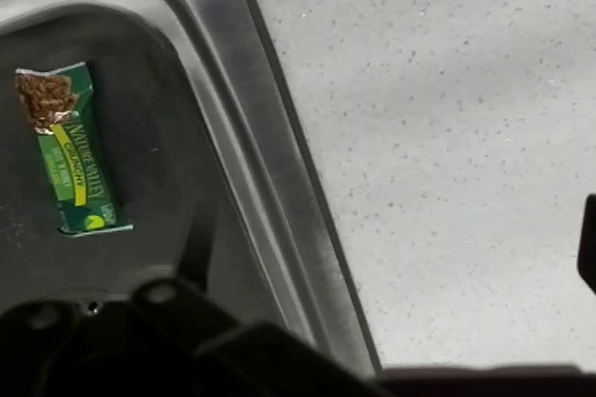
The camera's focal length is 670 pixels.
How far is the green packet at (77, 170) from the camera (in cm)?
52.2
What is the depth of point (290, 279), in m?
0.423
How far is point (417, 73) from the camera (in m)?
0.381
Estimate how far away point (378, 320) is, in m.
0.447
